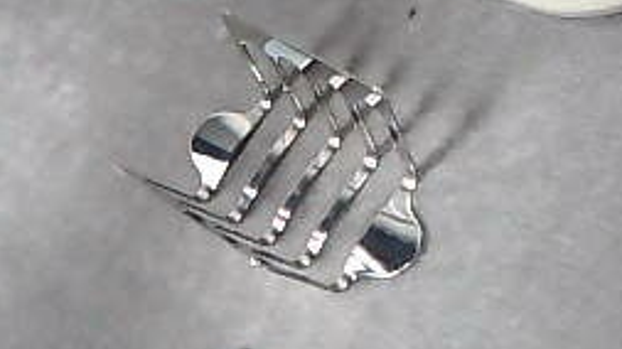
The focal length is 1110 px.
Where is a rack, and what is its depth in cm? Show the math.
Position in the image: (298, 183)
Edge pixels: (248, 252), (361, 80)
Apparent size = sqrt((361 - 248)**2 + (252 - 80)**2) = 206 px
True size ~ 8.4 cm
Distance = focal length * true size / apparent size = 1110 * 8.4 / 206 = 45.3 cm
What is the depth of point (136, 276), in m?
0.47
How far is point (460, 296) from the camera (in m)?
0.41
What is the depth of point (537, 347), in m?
0.39
